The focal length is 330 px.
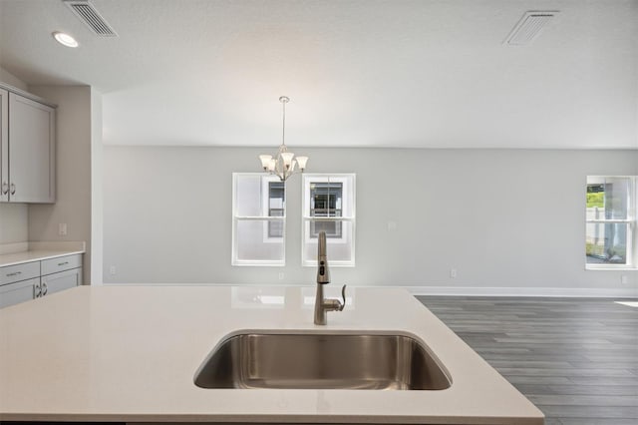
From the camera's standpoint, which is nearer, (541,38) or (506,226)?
(541,38)

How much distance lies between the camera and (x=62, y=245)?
323 cm

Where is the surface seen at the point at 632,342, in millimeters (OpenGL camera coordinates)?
(3318, -1377, -3498)

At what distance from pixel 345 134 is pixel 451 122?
54.5 inches

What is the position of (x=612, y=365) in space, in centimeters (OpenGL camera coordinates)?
(263, -137, -296)

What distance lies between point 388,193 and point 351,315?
170 inches

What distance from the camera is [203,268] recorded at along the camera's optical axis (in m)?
5.36

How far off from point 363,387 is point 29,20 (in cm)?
309

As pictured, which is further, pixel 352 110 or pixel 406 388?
pixel 352 110

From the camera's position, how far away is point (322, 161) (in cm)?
539

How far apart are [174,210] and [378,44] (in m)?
4.17

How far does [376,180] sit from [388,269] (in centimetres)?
148

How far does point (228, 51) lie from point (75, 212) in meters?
2.20

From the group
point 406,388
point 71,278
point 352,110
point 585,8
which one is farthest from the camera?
point 352,110

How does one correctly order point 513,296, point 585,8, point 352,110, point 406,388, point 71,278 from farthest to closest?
point 513,296 > point 352,110 > point 71,278 > point 585,8 > point 406,388

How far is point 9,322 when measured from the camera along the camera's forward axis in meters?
1.15

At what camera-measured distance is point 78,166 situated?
10.6 ft

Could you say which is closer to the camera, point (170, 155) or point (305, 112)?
point (305, 112)

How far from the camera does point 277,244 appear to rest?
554 cm

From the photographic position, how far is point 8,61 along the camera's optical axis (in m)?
2.81

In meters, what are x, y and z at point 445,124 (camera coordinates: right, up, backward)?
(1.62, 1.13, -4.25)

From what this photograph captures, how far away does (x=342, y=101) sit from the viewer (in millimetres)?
3514

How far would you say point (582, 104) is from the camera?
11.8ft
